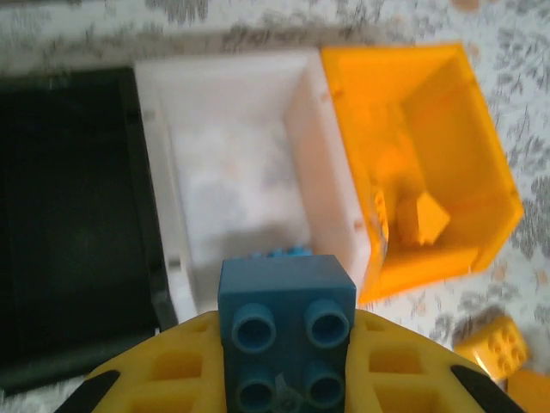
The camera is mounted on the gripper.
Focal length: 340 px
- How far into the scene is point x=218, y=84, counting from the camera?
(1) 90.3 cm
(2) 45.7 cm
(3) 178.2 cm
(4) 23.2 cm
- (4)
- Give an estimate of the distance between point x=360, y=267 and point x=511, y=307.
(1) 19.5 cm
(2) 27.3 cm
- (1)
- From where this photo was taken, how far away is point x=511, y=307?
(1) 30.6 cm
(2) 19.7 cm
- (1)
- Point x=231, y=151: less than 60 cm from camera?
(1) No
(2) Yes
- (2)
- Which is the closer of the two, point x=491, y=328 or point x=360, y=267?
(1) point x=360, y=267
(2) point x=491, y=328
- (1)
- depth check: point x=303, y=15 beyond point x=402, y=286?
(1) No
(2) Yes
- (2)
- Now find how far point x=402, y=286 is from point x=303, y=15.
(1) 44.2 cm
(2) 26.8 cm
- (2)
